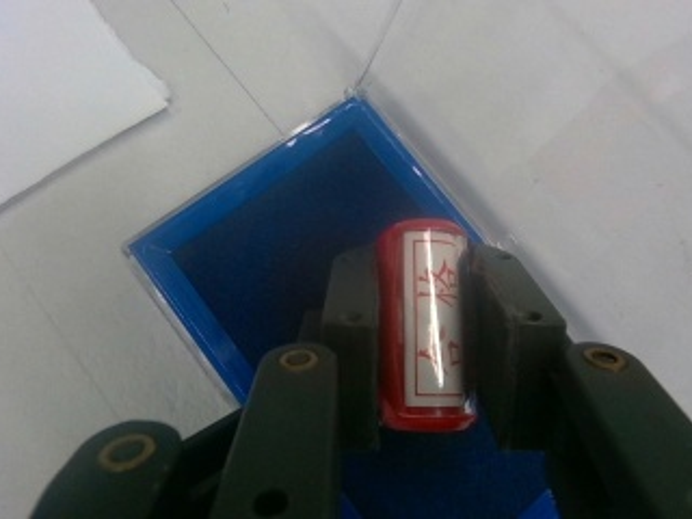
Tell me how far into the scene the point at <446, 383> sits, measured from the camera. 8.4 cm
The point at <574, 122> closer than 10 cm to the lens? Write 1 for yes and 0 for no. 0
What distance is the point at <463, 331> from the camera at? 8.9 cm
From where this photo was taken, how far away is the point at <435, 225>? 9.6 cm
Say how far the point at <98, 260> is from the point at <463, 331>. 11.8 cm
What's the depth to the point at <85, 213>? 15.4 cm
